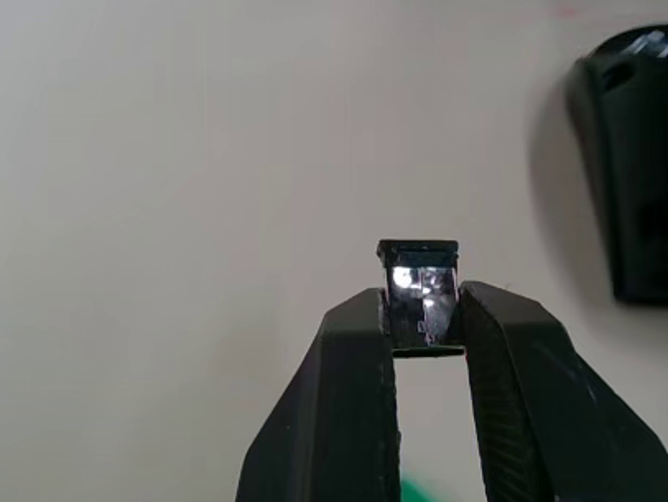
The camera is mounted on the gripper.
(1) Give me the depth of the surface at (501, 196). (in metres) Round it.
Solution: The surface at (501, 196) sits about 0.20 metres away.
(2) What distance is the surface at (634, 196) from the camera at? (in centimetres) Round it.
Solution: It's 17 centimetres away.
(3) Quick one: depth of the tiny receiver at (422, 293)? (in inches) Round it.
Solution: Around 4 inches.
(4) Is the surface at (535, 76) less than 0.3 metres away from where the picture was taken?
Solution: Yep
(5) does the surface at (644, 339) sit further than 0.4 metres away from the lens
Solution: Nope
